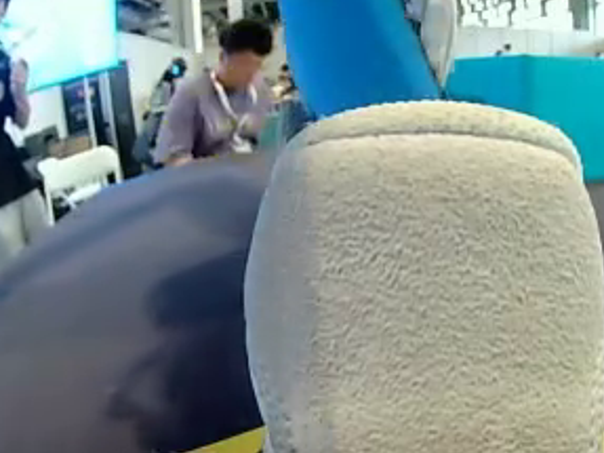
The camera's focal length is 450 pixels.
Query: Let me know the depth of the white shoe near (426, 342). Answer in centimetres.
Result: 6.0 cm
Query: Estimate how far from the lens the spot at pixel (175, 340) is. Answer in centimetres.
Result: 25.2 cm
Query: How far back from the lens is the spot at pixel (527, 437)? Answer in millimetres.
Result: 54 mm
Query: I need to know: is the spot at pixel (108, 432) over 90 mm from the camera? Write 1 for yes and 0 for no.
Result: 1
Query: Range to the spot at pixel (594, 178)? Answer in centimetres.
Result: 39.7 cm
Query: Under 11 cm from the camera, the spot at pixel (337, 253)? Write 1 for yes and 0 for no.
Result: 1
